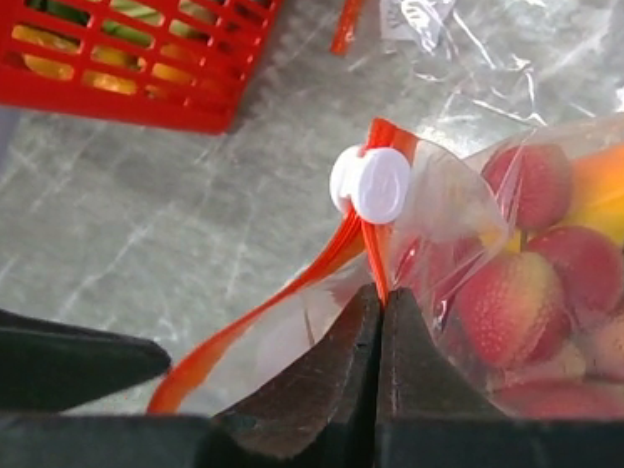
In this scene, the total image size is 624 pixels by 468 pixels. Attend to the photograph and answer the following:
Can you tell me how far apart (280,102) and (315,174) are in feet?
0.218

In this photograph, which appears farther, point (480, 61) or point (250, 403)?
point (480, 61)

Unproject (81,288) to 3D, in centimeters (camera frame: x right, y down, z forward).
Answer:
(-19.7, 4.7, 60.4)

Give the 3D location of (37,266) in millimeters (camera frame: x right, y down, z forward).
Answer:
(-245, 29, 632)

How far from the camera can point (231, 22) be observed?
472 mm

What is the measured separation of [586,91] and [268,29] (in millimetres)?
244

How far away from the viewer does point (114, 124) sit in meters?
0.599

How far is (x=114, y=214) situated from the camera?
0.591m

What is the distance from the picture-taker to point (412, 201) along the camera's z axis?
143mm

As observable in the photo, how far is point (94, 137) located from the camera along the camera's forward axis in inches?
23.98

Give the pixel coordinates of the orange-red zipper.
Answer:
(206, 355)

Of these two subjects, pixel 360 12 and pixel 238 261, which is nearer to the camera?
pixel 360 12

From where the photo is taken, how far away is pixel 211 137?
0.544 metres

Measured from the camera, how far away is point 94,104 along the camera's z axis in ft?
1.334

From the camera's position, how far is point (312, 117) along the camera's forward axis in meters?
0.498

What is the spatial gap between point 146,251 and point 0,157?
0.210 m

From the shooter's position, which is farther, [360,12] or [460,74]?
[360,12]

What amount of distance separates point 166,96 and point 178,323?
0.186 metres
